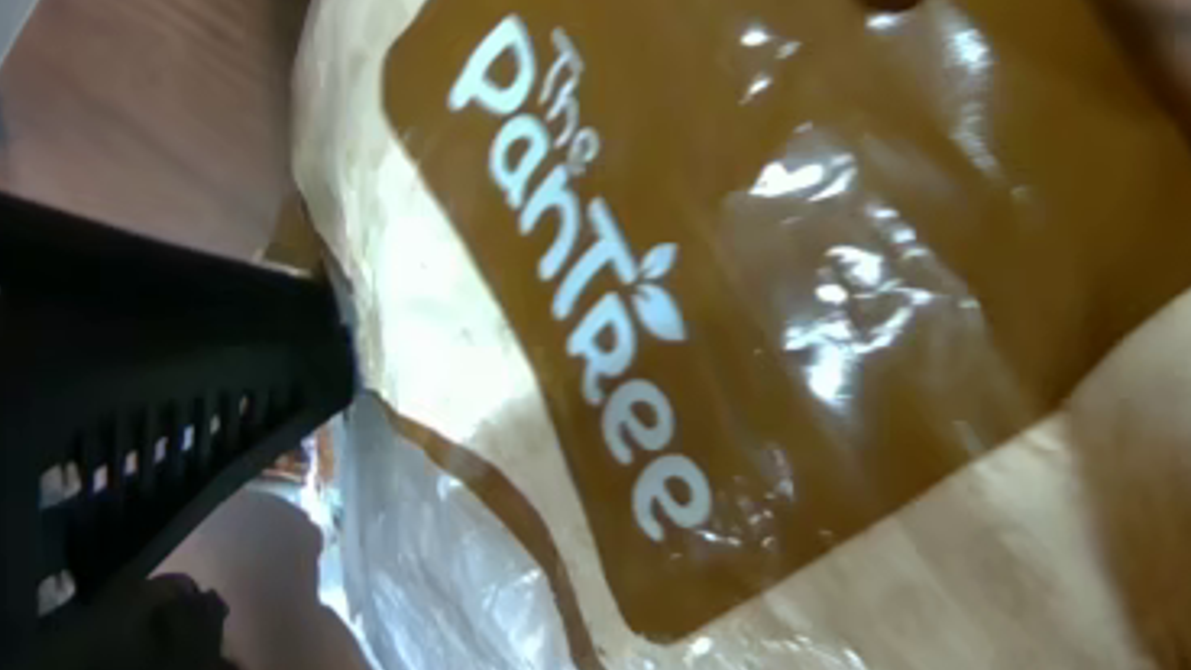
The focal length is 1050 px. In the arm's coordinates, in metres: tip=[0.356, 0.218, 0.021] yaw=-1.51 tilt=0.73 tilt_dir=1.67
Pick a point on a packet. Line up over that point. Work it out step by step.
Packet: pixel (836, 464)
Where the gripper would land: (875, 531)
Offset right in the picture ≈ -0.006 m
Offset up in the picture ≈ 0.005 m
Picture right, in the arm's axes = (cos(yaw), sin(yaw)) = (cos(-1.51), sin(-1.51)) = (0.061, -0.998)
Picture up, in the arm's axes = (-sin(yaw), cos(yaw)) = (0.998, 0.061)
Move = offset right × picture right + offset up × picture up = -0.006 × (0.061, -0.998) + 0.005 × (0.998, 0.061) = (0.005, 0.006) m
Target = tip + move = (0.356, 0.218) + (0.005, 0.006) = (0.361, 0.224) m
Length of the move = √(0.005² + 0.006²) = 0.008 m
Lined up already (within 0.02 m)? 0.008 < 0.02, so yes
